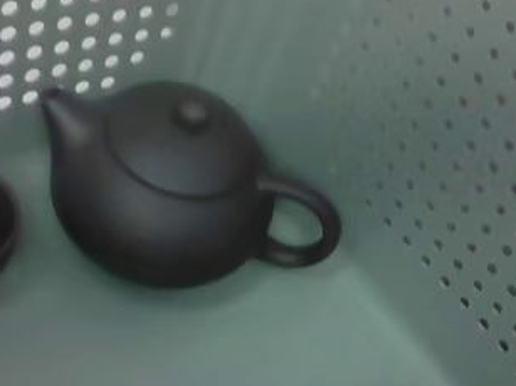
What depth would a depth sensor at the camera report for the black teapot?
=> ~325 mm
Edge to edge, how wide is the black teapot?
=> ~82 mm
